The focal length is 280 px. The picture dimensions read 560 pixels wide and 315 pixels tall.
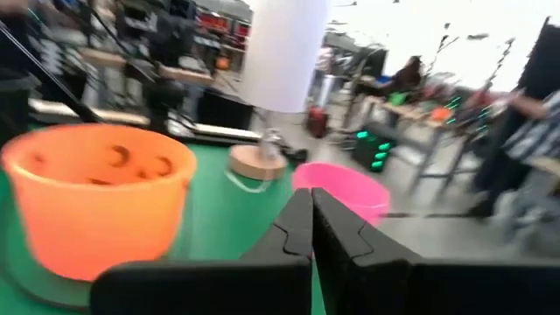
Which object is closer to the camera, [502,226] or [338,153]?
[502,226]

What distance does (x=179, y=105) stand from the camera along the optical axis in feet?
2.328

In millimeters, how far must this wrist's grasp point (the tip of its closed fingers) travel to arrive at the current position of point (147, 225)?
248

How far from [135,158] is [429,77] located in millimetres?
4129

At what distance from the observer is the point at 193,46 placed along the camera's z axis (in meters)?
0.538

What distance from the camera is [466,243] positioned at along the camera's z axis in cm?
242.8

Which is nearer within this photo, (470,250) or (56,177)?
(56,177)

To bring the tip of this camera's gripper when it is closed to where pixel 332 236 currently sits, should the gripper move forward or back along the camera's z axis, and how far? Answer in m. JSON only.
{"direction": "back", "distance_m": 0.036}

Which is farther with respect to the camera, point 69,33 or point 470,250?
point 470,250

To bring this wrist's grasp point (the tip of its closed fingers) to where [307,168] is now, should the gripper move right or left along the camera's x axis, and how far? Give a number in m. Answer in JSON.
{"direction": "right", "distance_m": 0.039}

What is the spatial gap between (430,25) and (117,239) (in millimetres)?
4557

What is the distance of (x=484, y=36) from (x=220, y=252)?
424.6cm

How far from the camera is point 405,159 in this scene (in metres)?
3.681

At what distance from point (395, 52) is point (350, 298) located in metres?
4.642

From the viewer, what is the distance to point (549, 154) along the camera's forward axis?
2.166 metres

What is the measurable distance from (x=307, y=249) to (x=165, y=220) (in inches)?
11.69

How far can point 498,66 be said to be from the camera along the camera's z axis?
327.0 centimetres

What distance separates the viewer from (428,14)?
380.7cm

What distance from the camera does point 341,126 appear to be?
476.3cm

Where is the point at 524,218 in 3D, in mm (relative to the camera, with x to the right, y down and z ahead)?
(2339, 592, 2680)

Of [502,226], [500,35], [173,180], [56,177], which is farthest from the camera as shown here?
[500,35]

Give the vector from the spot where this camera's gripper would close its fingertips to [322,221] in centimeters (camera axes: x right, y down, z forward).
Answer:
(0.2, 0.0, -2.8)

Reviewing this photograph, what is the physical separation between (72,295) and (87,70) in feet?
6.662

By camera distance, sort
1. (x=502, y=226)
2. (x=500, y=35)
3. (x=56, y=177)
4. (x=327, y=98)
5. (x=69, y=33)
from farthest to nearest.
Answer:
(x=327, y=98) > (x=500, y=35) > (x=502, y=226) > (x=69, y=33) > (x=56, y=177)

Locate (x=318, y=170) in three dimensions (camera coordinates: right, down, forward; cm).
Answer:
(7.0, 2.5, 51.0)

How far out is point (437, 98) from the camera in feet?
11.741

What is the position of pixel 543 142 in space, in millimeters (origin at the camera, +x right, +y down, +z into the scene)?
(2055, -108, 2185)
